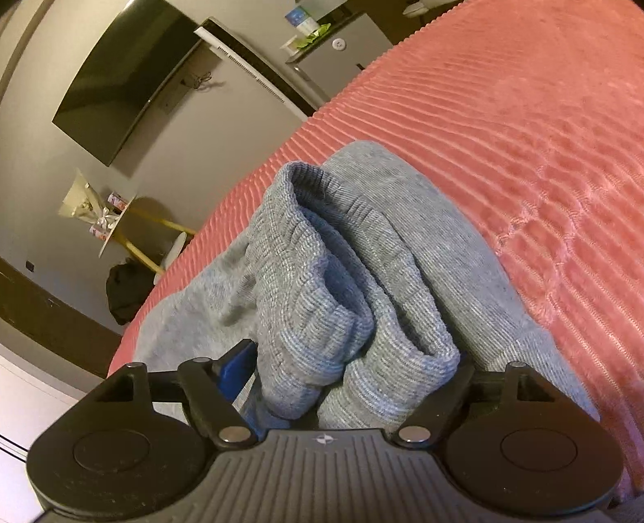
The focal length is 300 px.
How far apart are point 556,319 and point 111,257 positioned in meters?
2.510

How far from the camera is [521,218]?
0.141m

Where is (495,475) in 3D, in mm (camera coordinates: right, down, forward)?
(33, 40, 40)

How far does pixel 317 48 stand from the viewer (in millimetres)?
1116

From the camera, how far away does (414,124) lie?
0.268 meters

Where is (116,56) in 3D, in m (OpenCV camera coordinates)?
(-1.155, -1.172, 1.129)

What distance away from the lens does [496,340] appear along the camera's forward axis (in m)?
0.111

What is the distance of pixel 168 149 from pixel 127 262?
847mm

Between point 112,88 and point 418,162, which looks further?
point 112,88

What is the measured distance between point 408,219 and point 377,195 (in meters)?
0.035

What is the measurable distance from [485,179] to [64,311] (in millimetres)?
3066

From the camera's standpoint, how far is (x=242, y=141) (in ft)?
5.778

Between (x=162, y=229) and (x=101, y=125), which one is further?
(x=162, y=229)

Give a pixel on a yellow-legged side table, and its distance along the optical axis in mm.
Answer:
[137,253], 1555 mm

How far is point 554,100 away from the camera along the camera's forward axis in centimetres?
15.6

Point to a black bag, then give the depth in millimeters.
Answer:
(127, 291), 1744 millimeters

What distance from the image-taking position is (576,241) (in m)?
0.111

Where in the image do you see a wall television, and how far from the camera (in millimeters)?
(129, 79), 1247 millimeters

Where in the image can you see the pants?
(345, 291)

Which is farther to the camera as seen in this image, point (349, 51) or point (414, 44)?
point (349, 51)

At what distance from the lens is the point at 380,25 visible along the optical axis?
1115mm
